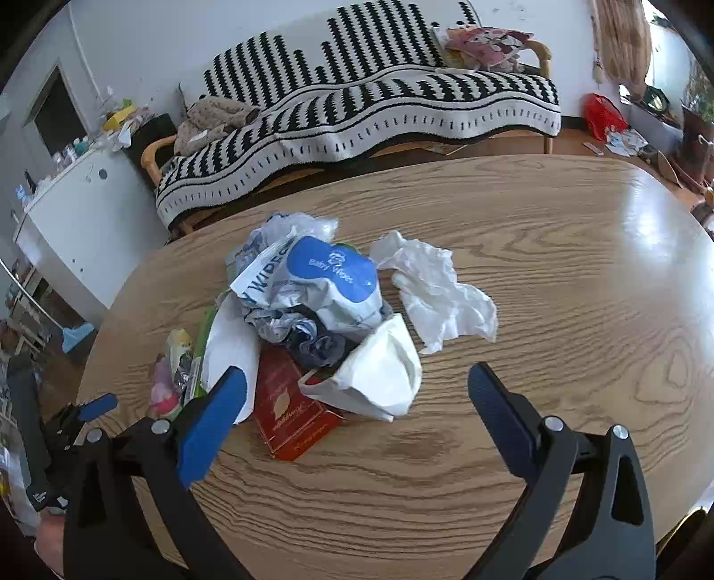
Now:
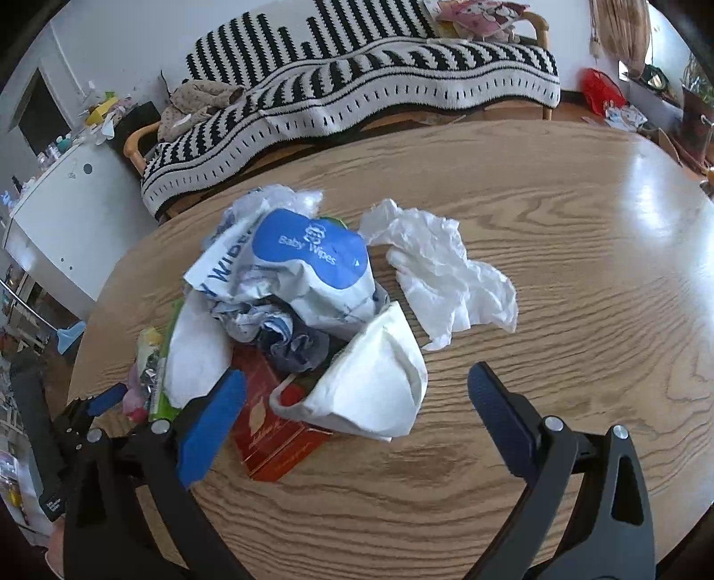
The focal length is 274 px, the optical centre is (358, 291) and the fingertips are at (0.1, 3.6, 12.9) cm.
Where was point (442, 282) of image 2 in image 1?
[436, 300]
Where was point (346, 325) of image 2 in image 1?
[358, 330]
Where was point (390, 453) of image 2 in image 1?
[391, 436]
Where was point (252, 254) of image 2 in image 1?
[287, 272]
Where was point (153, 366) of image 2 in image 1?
[186, 364]
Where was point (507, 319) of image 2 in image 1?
[488, 331]
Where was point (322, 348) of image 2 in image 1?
[339, 348]
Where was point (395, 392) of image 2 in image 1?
[396, 378]
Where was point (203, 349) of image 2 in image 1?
[236, 349]
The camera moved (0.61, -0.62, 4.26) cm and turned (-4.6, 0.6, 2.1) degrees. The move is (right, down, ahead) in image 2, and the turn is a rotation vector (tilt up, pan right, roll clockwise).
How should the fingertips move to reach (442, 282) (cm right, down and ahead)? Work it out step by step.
Same point in image 1: (436, 300)
Lens distortion: small
Corrected for the turn = (436, 300) rotated by (4.6, -0.6, -2.1) degrees = (433, 275)
Shift in x = 433 - 442 = -9 px, too small to triangulate
Estimated depth: about 16.7 cm
Right of the camera: about 5.3 cm
Down from the camera: about -0.6 cm
Offset = (right, down, depth) - fingertips = (5.3, -0.6, 16.7) - (0.1, 3.6, 12.9) = (5.2, -4.2, 3.8) cm
Would closing now pinch that exact spot? no
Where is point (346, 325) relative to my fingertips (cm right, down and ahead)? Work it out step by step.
Same point in image 1: (358, 330)
Lens distortion: small
Corrected for the turn = (358, 330) rotated by (4.6, -0.6, -2.1) degrees = (356, 308)
Shift in y = 308 - 325 = -17 px
Pixels from centre = 308 - 291 = 17 px
Depth = (focal length * move down - pixels from centre * move ahead) / shift = (274 * (-0.62) - 17 * 4.26) / (-17) = (-169.88 - 72.42) / (-17) = -242.3 / (-17) = 14.3 cm
Right of the camera = (x - centre x) * depth / focal length = (346 - 358) * 14.3 / 274 = -0.6 cm
Down from the camera = (y - centre y) * depth / focal length = (325 - 291) * 14.3 / 274 = 1.8 cm
Offset = (right, down, depth) - fingertips = (-0.6, 1.8, 14.3) - (0.1, 3.6, 12.9) = (-0.7, -1.8, 1.4) cm
Would closing now pinch that exact spot? no
